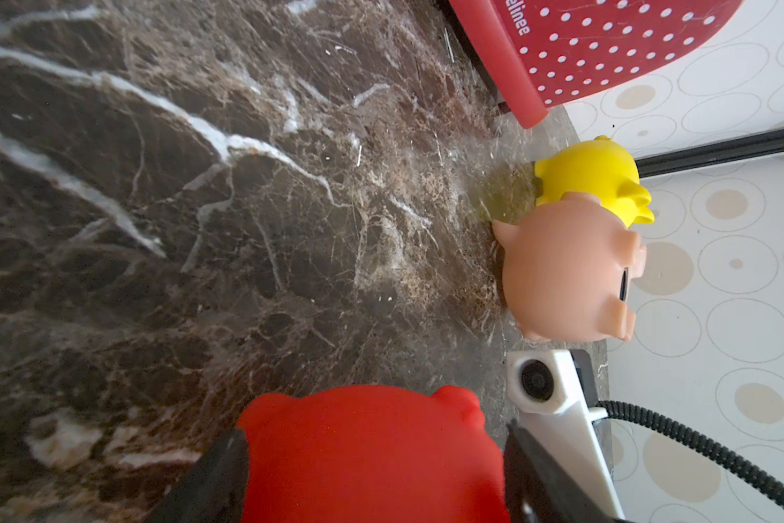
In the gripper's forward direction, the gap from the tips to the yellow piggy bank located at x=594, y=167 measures 33.4 cm.
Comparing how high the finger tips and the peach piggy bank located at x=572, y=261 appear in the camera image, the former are lower.
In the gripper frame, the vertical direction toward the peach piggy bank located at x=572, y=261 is down.
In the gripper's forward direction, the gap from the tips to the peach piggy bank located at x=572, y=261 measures 17.4 cm.
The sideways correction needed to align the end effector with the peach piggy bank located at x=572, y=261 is 15.1 cm right.
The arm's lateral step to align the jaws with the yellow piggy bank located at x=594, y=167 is 24.8 cm right.
